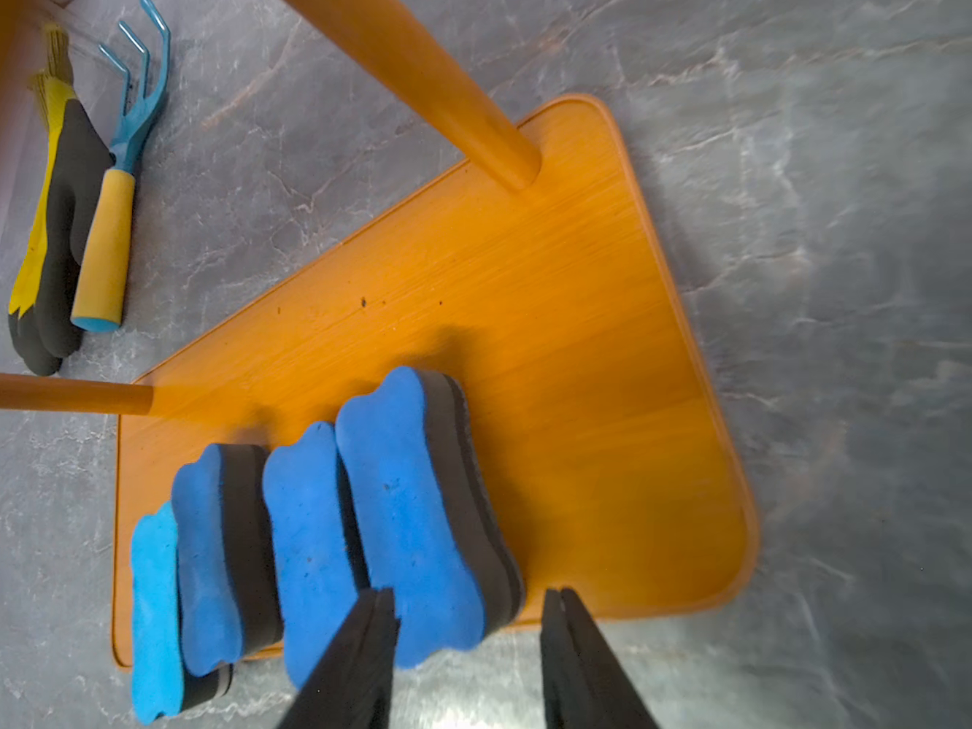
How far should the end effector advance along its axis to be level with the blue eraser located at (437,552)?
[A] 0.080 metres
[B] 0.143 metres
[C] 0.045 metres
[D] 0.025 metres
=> [D]
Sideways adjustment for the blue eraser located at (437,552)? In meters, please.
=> left: 0.007 metres
